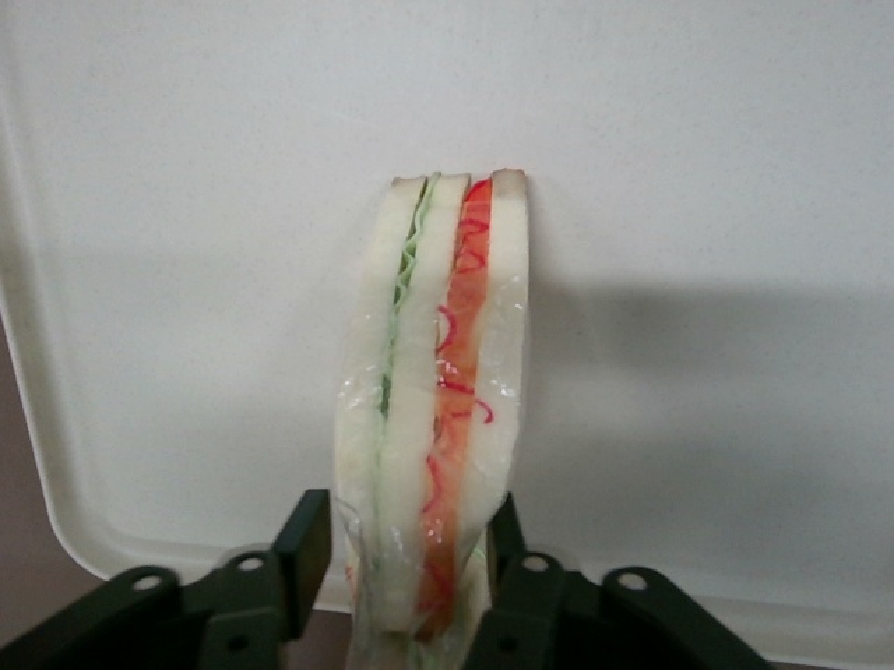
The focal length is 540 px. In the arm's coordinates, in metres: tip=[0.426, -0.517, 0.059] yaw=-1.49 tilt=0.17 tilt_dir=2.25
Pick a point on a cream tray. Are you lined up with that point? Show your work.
Cream tray: pixel (197, 210)
Going straight down, the gripper lands at: (410, 515)
Error right in the picture ≈ -0.091 m
Error up in the picture ≈ 0.089 m
Picture right, in the arm's axes = (cos(yaw), sin(yaw)) = (cos(-1.49), sin(-1.49)) = (0.081, -0.997)
Picture up, in the arm's axes = (-sin(yaw), cos(yaw)) = (0.997, 0.081)
Move = error right * picture right + error up * picture up = -0.091 * (0.081, -0.997) + 0.089 * (0.997, 0.081) = (0.081, 0.098) m
Target = tip + move = (0.426, -0.517) + (0.081, 0.098) = (0.507, -0.419) m
Distance to move = sqrt(0.081^2 + 0.098^2) = 0.127 m
Lined up (within 0.02 m)? 0.127 >= 0.02, so no
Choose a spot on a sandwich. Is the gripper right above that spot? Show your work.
Sandwich: pixel (440, 363)
Going straight down, the gripper lands at: (410, 515)
Error right in the picture ≈ 0.011 m
Error up in the picture ≈ 0.051 m
Picture right, in the arm's axes = (cos(yaw), sin(yaw)) = (cos(-1.49), sin(-1.49)) = (0.081, -0.997)
Picture up, in the arm's axes = (-sin(yaw), cos(yaw)) = (0.997, 0.081)
Move = error right * picture right + error up * picture up = 0.011 * (0.081, -0.997) + 0.051 * (0.997, 0.081) = (0.052, -0.007) m
Target = tip + move = (0.426, -0.517) + (0.052, -0.007) = (0.478, -0.524) m
Distance to move = sqrt(0.052^2 + (-0.007)^2) = 0.052 m
Lined up (within 0.02 m)? 0.052 >= 0.02, so no
